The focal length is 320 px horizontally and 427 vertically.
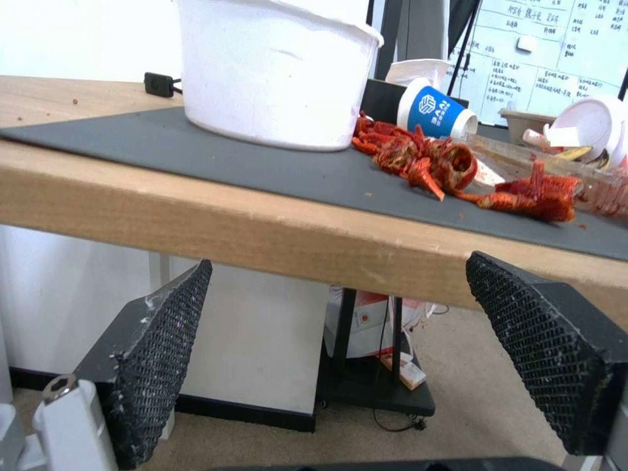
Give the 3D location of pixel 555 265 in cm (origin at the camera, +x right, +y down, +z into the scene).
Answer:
(11.1, 0.9, 14.5)

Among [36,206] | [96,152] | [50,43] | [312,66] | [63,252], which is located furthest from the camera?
[63,252]

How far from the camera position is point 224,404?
1.033 meters

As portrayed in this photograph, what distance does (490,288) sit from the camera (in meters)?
0.109

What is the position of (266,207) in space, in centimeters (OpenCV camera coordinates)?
(-2.0, -1.1, 13.6)

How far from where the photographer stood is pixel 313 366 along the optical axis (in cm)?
102.9

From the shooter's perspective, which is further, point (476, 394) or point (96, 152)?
point (476, 394)

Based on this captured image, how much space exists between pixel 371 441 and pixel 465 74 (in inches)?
84.31

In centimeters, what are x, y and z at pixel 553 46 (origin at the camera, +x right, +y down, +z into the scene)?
(171.2, -103.8, 223.9)

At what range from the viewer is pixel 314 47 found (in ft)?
0.794

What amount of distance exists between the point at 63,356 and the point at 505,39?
284.8 cm

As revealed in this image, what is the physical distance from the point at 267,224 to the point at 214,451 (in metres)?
0.974

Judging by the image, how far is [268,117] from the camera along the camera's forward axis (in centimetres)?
26.1

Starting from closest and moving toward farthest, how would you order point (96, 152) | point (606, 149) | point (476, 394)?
point (96, 152) → point (606, 149) → point (476, 394)

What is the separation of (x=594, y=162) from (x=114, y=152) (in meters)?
0.457

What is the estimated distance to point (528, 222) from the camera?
0.197 m

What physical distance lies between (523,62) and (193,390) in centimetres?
266.5

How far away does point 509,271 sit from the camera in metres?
0.102

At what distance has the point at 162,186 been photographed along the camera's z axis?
0.136 meters

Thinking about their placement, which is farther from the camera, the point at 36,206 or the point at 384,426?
the point at 384,426

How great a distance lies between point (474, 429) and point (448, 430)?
4.44 inches

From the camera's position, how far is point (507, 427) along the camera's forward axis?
47.28 inches

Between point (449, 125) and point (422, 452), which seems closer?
point (449, 125)
